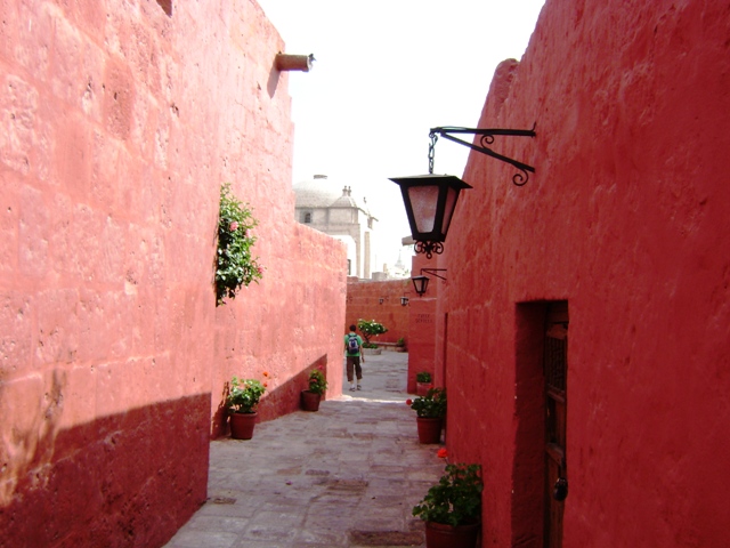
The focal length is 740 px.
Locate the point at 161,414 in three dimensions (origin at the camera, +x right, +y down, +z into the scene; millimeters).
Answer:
(-1288, 891, 4699)

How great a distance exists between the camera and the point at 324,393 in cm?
1286

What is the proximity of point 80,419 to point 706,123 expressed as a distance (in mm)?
3051

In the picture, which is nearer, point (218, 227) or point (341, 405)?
point (218, 227)

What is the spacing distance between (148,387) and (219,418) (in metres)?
4.24

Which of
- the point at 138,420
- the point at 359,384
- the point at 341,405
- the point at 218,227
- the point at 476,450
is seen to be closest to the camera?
the point at 138,420

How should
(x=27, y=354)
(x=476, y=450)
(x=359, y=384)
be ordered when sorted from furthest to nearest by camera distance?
(x=359, y=384)
(x=476, y=450)
(x=27, y=354)

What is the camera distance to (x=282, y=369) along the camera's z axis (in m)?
10.8

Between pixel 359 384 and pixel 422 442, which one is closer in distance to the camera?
pixel 422 442

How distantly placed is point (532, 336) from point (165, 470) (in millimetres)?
2594

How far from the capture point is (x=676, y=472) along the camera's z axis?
1624mm

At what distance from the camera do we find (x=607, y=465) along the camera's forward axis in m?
2.16

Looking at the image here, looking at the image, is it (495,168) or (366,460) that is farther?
(366,460)

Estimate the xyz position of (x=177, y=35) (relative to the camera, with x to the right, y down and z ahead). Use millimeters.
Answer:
(-1222, -1549, 4840)

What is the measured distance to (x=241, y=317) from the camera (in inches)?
357

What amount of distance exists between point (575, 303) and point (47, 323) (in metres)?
2.17

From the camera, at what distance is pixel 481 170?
5.67 m

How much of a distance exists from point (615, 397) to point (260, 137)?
27.0 feet

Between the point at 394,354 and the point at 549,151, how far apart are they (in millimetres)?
23935

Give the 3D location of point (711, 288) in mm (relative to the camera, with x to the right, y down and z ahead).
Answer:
(690, 28, 1481)

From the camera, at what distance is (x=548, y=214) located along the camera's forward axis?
3049 millimetres

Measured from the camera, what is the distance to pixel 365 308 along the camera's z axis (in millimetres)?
28641

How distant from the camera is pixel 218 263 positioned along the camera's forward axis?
7.38 meters
